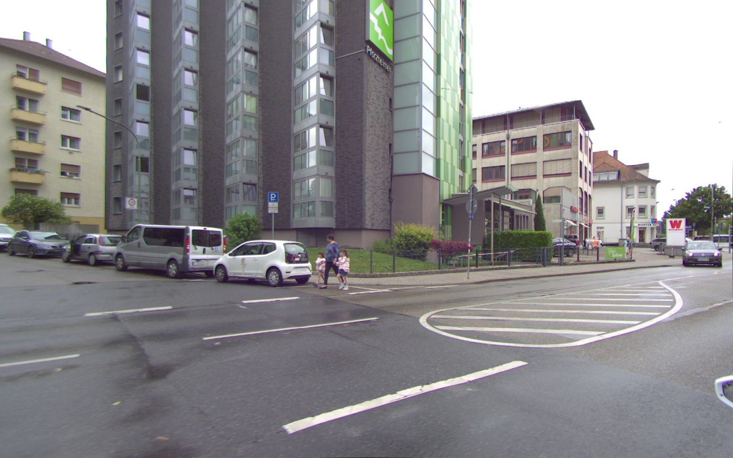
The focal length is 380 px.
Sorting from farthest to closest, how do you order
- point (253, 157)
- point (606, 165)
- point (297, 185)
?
point (606, 165) > point (253, 157) > point (297, 185)

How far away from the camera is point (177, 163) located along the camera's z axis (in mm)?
26042

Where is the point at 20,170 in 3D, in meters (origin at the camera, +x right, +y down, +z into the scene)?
(-34.20, -5.82, 36.84)

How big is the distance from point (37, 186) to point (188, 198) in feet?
74.3

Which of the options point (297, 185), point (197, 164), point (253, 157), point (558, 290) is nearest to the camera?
point (558, 290)

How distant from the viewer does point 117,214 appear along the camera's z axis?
30.9 meters

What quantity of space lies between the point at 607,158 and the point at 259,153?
2821 inches

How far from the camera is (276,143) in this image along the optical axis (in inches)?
884

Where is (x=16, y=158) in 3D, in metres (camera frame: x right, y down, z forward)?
(-35.04, -7.04, 37.37)

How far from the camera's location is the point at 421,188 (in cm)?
2168

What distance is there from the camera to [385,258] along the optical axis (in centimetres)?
1654

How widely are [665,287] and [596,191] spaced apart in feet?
222

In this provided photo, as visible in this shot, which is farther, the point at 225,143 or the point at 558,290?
the point at 225,143

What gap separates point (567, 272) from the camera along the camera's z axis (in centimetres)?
1637

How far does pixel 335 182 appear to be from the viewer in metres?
20.4

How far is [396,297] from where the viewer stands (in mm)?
9135

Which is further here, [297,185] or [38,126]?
[38,126]

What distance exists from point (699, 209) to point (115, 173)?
8234 centimetres

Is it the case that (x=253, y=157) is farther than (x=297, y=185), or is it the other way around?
(x=253, y=157)

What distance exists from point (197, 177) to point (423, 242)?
1689 centimetres

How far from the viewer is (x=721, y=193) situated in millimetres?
63010

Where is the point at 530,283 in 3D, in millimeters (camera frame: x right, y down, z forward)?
(5244, 1616, 12275)

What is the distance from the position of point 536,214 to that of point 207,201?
25.5m
